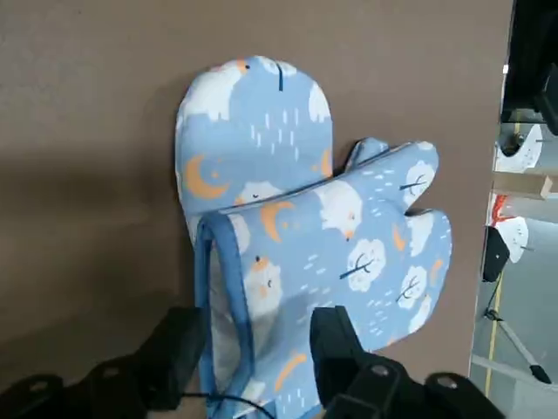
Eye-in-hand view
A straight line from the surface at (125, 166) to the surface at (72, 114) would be 32 millimetres long.
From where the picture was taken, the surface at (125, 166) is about 174 millimetres away.
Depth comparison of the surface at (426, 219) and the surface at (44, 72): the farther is the surface at (426, 219).
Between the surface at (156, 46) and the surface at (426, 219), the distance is 239 millimetres.
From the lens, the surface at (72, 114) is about 157 millimetres away.
